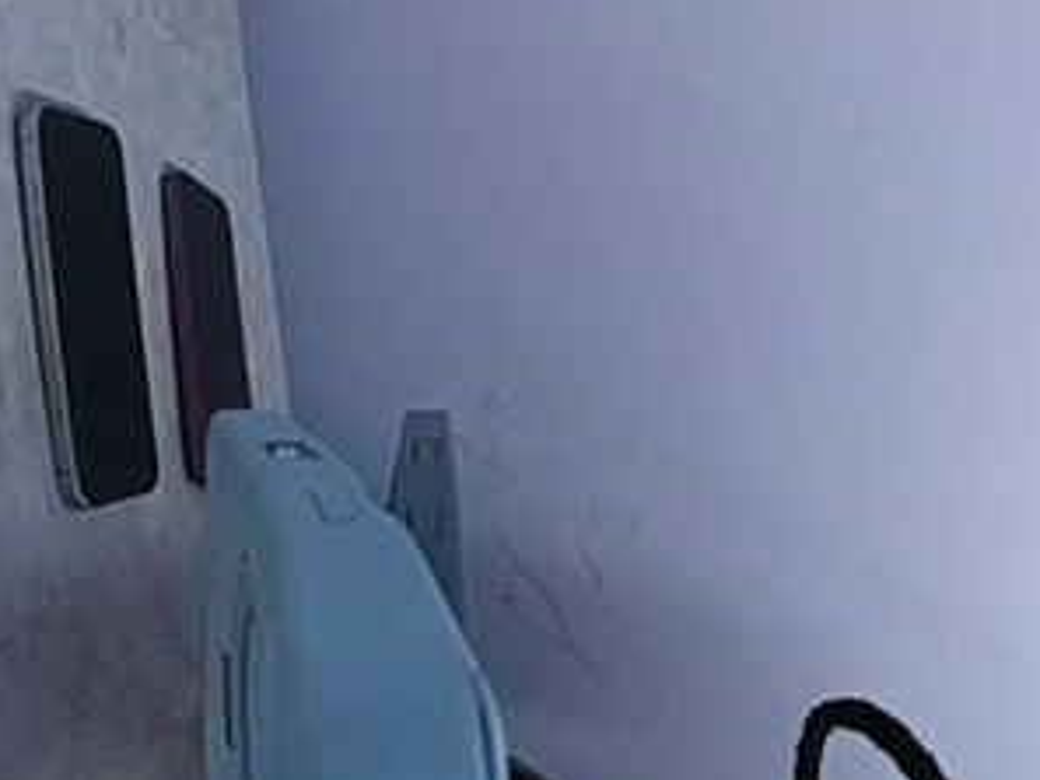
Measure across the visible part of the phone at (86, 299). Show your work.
Physical size ~ 14.7 cm
Opposite edges: (64, 106), (110, 502)
Size in the image = sqrt((110 - 64)**2 + (502 - 106)**2) = 399 px
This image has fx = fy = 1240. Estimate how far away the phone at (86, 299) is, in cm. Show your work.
Depth = focal length * physical size / size in the image = 1240 * 14.7 / 399 = 45.7 cm
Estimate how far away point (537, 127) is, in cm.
74.5
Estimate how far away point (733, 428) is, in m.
0.718
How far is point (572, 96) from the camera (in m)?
0.739
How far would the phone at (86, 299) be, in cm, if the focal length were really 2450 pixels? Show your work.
Depth = focal length * physical size / size in the image = 2450 * 14.7 / 399 = 90.3 cm
